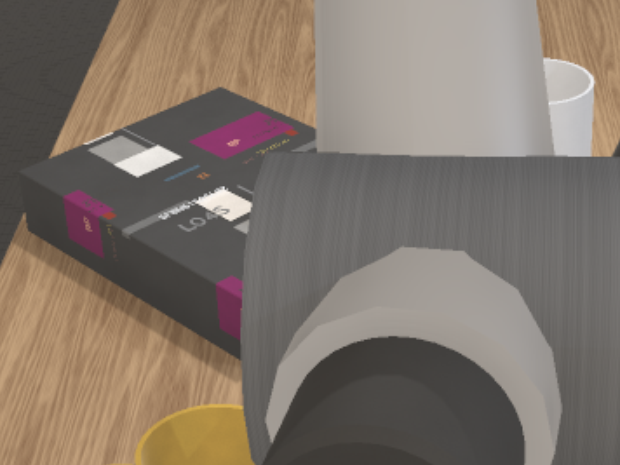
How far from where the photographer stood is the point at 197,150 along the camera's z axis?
116.6cm

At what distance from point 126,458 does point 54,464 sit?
1.70 inches

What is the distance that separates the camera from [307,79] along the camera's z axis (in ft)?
4.57

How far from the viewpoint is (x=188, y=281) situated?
1025 mm

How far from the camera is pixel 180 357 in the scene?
3.354ft

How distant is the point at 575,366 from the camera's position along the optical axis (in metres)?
0.42

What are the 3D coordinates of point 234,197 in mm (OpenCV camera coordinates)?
(-54, -25, 1100)

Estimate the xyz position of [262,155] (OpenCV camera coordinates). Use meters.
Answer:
(-0.036, -0.058, 1.153)

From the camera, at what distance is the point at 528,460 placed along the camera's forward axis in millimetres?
402

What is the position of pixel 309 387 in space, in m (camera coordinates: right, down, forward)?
(0.000, 0.039, 0.388)

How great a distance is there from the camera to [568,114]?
1.13m

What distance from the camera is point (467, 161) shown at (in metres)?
0.45

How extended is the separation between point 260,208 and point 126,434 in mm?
541

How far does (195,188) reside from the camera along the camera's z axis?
43.85 inches
